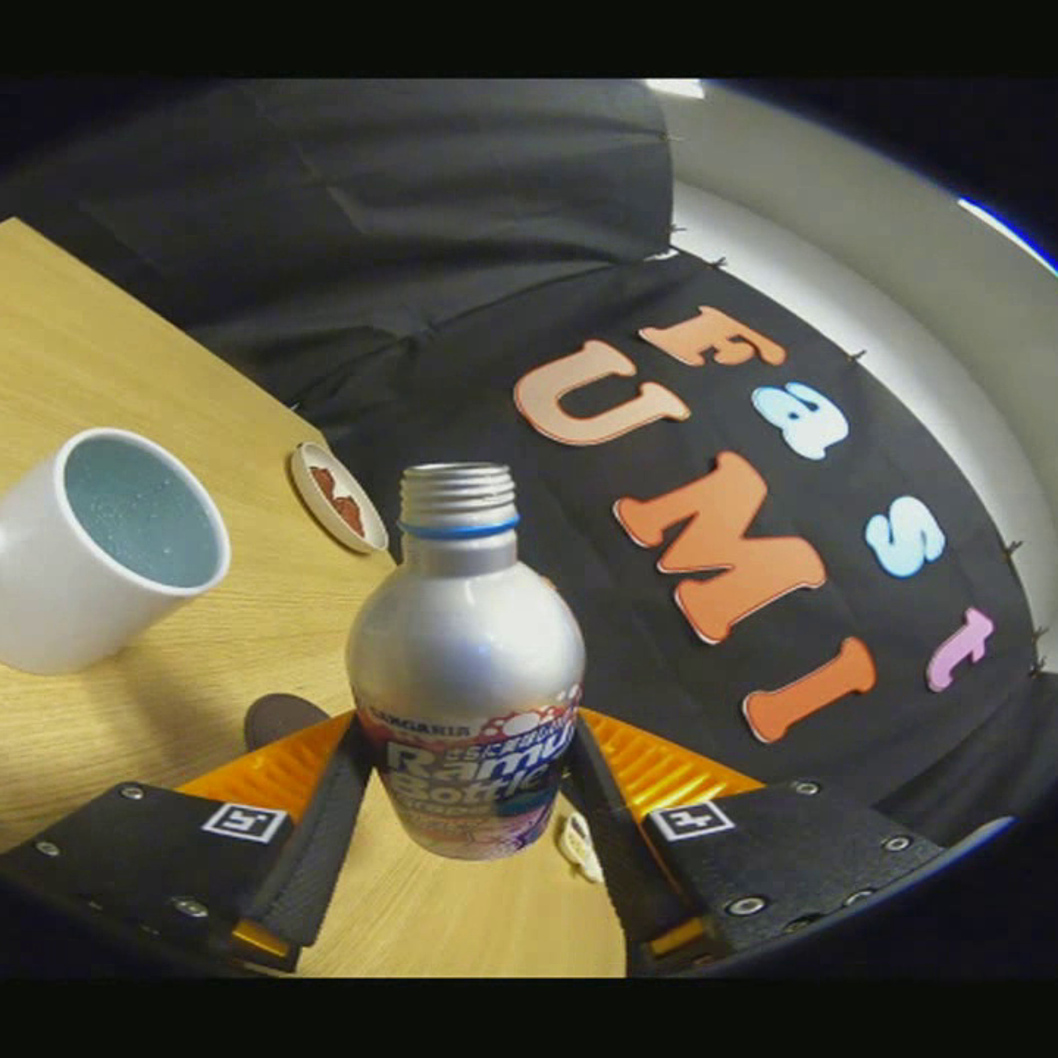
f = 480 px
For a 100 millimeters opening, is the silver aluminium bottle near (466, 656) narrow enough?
Yep.

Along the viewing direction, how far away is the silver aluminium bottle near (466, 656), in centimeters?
10.4 centimeters.

